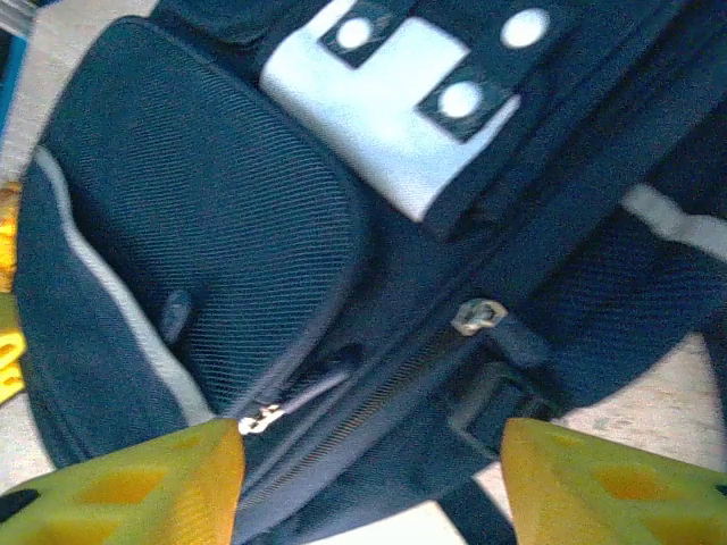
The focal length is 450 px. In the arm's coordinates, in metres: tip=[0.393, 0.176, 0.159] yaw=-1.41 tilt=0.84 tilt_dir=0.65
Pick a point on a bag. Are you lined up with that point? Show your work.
Bag: pixel (372, 232)
Spot straight below the gripper: (471, 421)
Offset right in the image ≈ -0.018 m
Offset up in the image ≈ 0.062 m
Image right, in the arm's axes = (cos(yaw), sin(yaw)) = (cos(-1.41), sin(-1.41)) = (0.160, -0.987)
Image up, in the arm's axes = (-sin(yaw), cos(yaw)) = (0.987, 0.160)
Move = offset right × image right + offset up × image up = -0.018 × (0.160, -0.987) + 0.062 × (0.987, 0.160) = (0.058, 0.028) m
Goal = tip + move = (0.393, 0.176) + (0.058, 0.028) = (0.451, 0.204) m
Distance to move = √(0.058² + 0.028²) = 0.064 m
Lined up (within 0.02 m)? 0.064 ≥ 0.02, so no
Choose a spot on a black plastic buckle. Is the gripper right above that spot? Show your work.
Black plastic buckle: pixel (498, 394)
Spot straight below the gripper: (471, 421)
Offset right in the image ≈ 0.010 m
Offset up in the image ≈ 0.010 m
Image right, in the arm's axes = (cos(yaw), sin(yaw)) = (cos(-1.41), sin(-1.41)) = (0.160, -0.987)
Image up, in the arm's axes = (-sin(yaw), cos(yaw)) = (0.987, 0.160)
Move = offset right × image right + offset up × image up = 0.010 × (0.160, -0.987) + 0.010 × (0.987, 0.160) = (0.011, -0.008) m
Goal = tip + move = (0.393, 0.176) + (0.011, -0.008) = (0.404, 0.168) m
Distance to move = √(0.011² + (-0.008)²) = 0.014 m
Lined up (within 0.02 m)? 0.014 < 0.02, so yes
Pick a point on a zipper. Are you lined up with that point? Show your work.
Zipper: pixel (478, 315)
Spot straight below the gripper: (471, 421)
Offset right in the image ≈ 0.011 m
Offset up in the image ≈ 0.034 m
Image right, in the arm's axes = (cos(yaw), sin(yaw)) = (cos(-1.41), sin(-1.41)) = (0.160, -0.987)
Image up, in the arm's axes = (-sin(yaw), cos(yaw)) = (0.987, 0.160)
Move = offset right × image right + offset up × image up = 0.011 × (0.160, -0.987) + 0.034 × (0.987, 0.160) = (0.035, -0.005) m
Goal = tip + move = (0.393, 0.176) + (0.035, -0.005) = (0.428, 0.171) m
Distance to move = √(0.035² + (-0.005)²) = 0.035 m
Lined up (within 0.02 m)? 0.035 ≥ 0.02, so no
